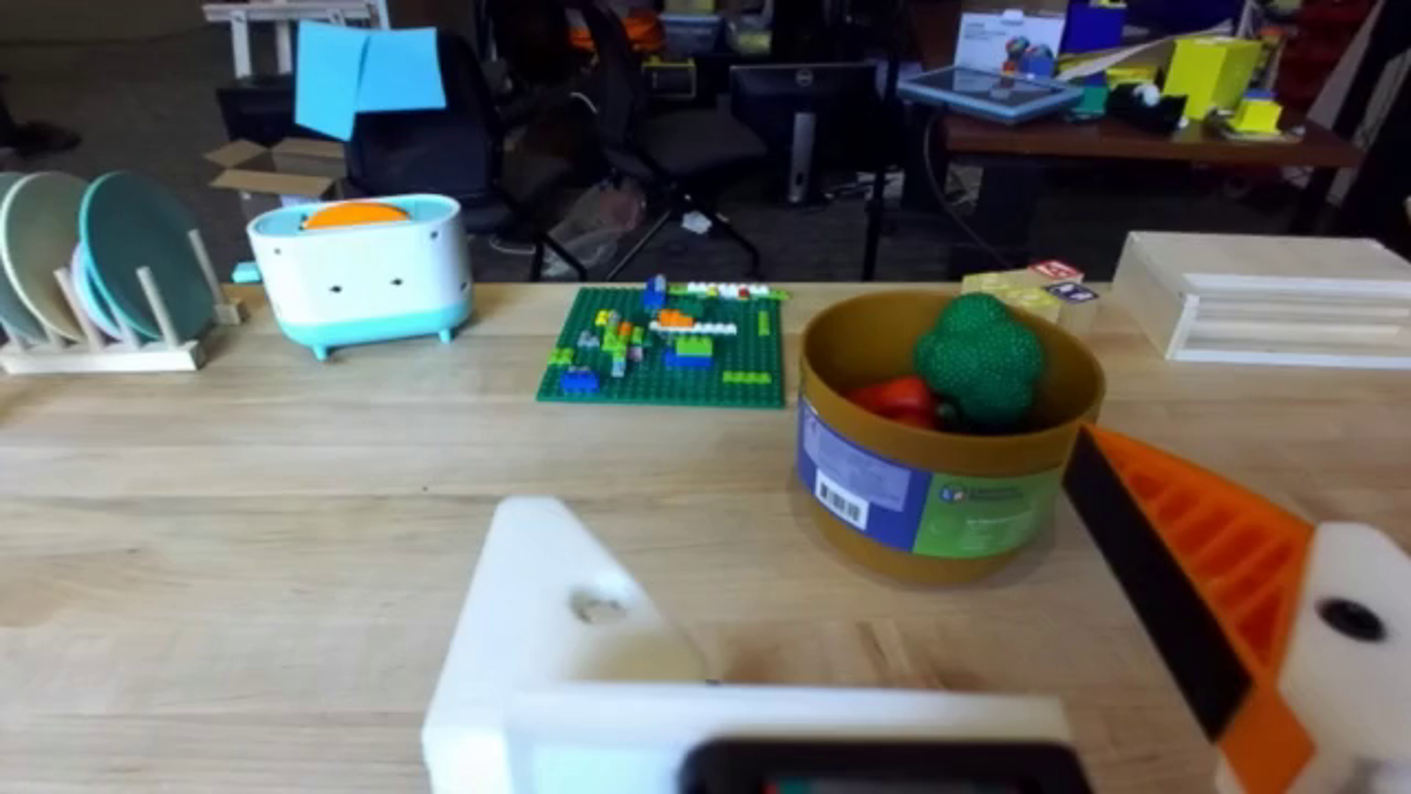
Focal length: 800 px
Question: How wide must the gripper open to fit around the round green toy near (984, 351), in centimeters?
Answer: 6.5 cm

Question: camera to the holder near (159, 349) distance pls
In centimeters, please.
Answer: 53.9 cm

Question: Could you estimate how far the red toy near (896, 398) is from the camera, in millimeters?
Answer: 413 mm

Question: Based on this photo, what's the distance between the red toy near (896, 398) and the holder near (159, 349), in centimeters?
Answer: 48.1 cm

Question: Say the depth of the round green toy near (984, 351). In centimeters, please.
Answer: 38.6 cm

